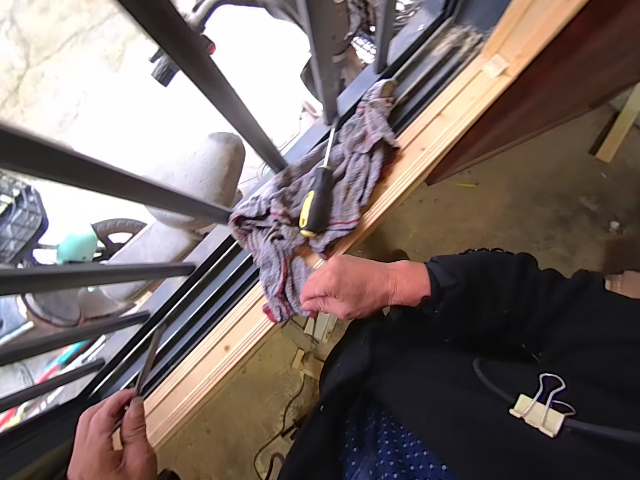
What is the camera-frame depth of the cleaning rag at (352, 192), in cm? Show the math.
Edge pixels: (394, 84), (262, 310)
True size across the line of sight ≈ 39.7 cm
Size in pixels = √((394 − 262)² + (310 − 84)²) = 262 px
Focal length ≈ 290 px
Distance = focal length × true size ÷ size in pixels = 290 × 39.7 ÷ 262 = 43.9 cm
